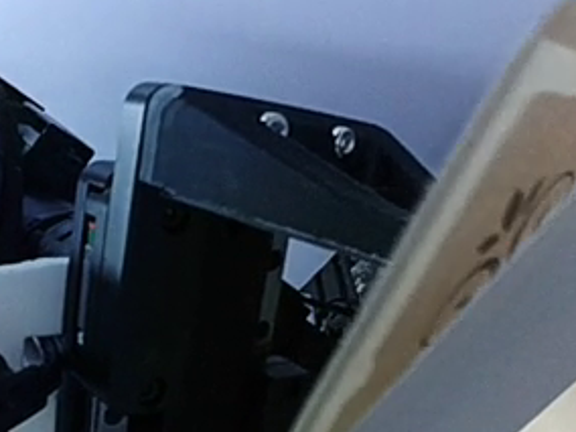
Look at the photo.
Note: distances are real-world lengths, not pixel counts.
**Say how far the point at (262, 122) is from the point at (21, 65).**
roughly 624 mm

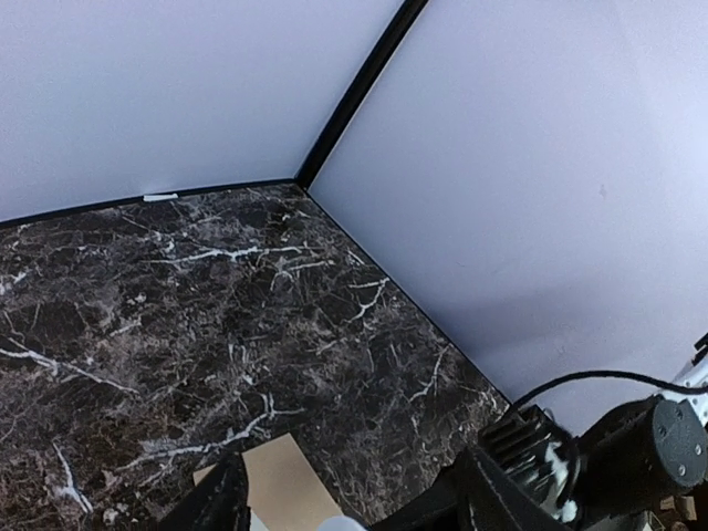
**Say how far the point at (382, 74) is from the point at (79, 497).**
roughly 840 mm

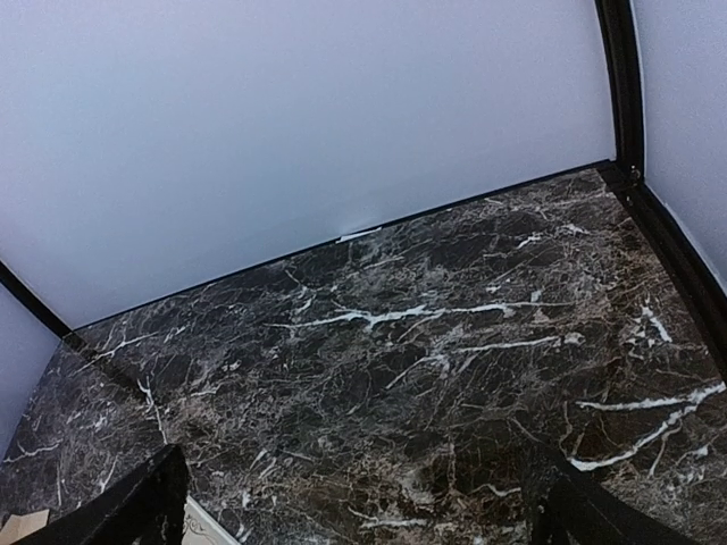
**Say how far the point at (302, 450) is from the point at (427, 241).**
roughly 256 mm

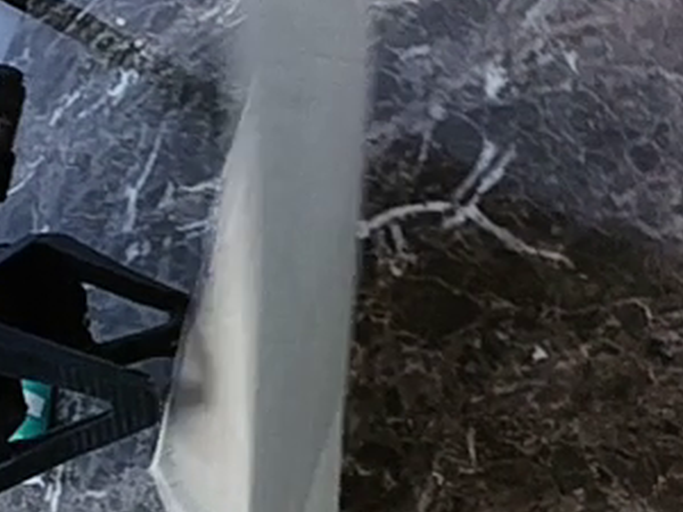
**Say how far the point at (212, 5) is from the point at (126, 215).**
roughly 139 mm

